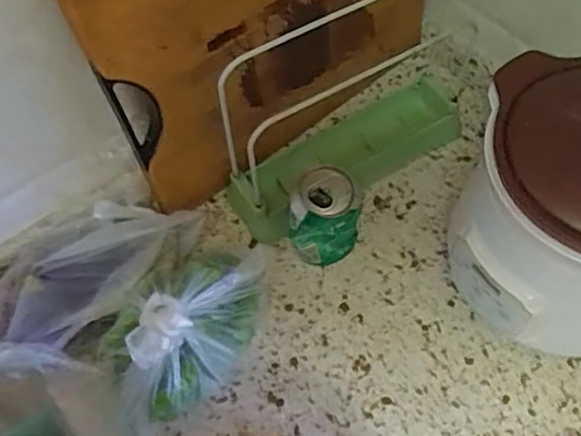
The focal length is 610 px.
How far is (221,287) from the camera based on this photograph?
54.5 cm

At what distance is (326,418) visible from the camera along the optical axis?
1.817 ft

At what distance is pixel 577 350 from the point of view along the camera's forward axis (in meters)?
0.529

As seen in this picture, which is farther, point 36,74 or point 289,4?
point 289,4

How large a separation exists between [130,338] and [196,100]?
0.230 meters

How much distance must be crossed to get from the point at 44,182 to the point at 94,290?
0.120 m

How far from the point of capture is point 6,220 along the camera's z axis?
0.614 meters

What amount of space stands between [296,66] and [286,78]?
17 mm

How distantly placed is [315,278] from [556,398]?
0.256 metres

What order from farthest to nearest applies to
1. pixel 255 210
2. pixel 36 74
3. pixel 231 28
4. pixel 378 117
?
pixel 378 117
pixel 255 210
pixel 231 28
pixel 36 74

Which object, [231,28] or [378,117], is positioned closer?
[231,28]

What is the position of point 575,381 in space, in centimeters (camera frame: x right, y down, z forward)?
(26.6, 15.3, 55.6)

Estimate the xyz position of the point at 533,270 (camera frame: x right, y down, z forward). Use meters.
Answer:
(0.195, 0.042, 0.477)

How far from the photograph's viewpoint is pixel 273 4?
22.97 inches

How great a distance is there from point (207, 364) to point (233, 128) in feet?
0.812

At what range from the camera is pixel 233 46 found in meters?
0.580

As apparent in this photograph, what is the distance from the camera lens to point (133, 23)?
492mm

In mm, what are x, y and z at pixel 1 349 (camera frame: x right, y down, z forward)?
(-233, 106, 509)

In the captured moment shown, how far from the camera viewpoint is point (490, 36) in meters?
0.661

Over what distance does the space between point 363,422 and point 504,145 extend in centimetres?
27.5

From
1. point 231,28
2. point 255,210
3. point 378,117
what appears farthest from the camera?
point 378,117

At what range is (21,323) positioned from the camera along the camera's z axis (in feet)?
1.852

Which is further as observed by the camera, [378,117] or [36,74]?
[378,117]
